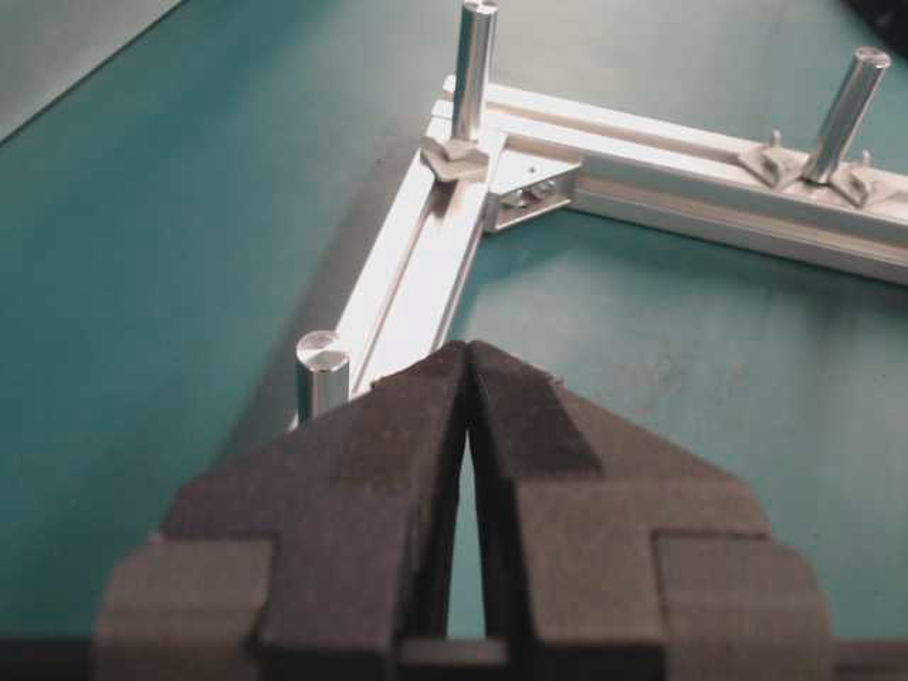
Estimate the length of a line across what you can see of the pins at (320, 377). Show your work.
Actual size ≈ 1.1 cm
Edges: (295, 377), (348, 377)
Size in the image = 348 - 295 = 53 px
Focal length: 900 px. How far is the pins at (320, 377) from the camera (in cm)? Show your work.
Distance = focal length × actual size / size in the image = 900 × 1.1 / 53 = 18.7 cm
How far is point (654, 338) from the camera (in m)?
0.323
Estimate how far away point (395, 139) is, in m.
0.390
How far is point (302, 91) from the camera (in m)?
0.409
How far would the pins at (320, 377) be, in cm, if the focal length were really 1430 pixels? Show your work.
Distance = focal length × actual size / size in the image = 1430 × 1.1 / 53 = 29.7 cm
